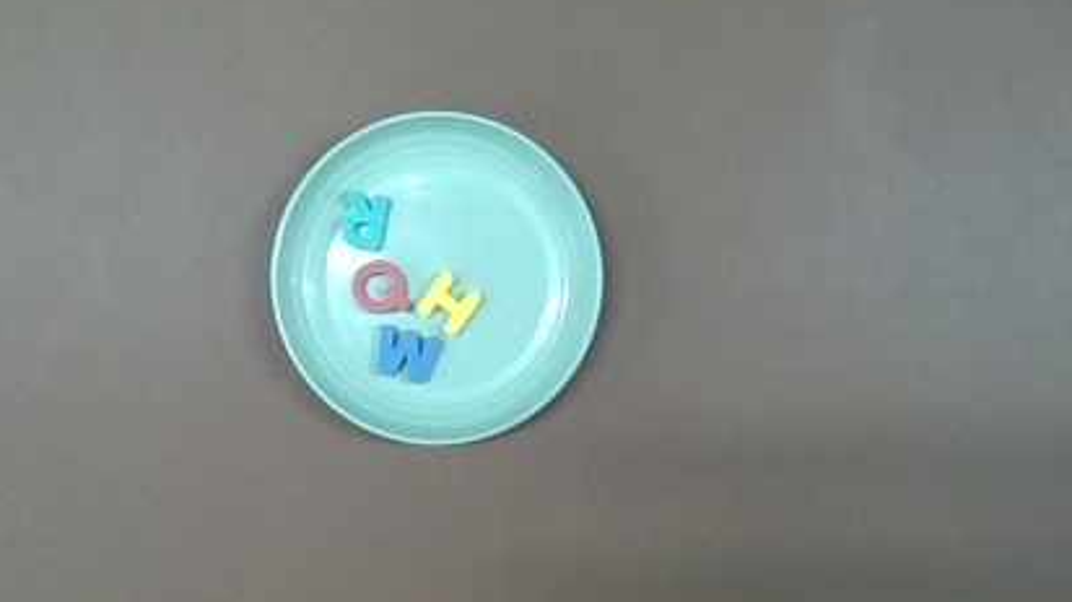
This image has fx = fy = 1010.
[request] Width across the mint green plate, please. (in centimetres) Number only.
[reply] 19.9
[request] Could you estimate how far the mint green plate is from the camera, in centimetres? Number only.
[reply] 62.0
